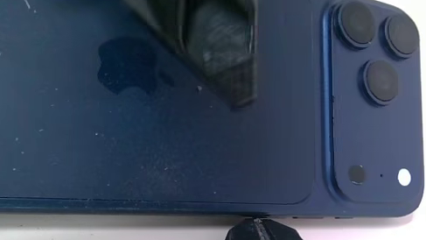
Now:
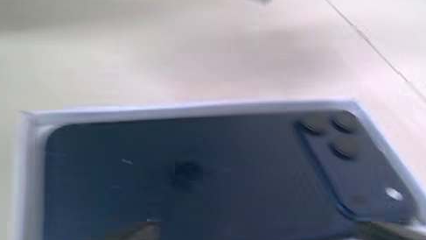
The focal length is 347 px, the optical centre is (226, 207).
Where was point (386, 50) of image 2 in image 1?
out of view
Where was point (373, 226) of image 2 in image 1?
on the gripper
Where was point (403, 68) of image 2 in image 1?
out of view
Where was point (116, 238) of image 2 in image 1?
on the gripper
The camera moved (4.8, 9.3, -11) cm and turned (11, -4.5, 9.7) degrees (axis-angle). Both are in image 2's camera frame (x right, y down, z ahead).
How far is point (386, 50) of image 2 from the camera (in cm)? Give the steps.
In image 1: out of view, so can't triangulate
Estimated depth ≈ 30.5 cm
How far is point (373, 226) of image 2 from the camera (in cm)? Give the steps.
In image 1: it moves with the camera, so can't triangulate
Estimated depth ≈ 9.0 cm
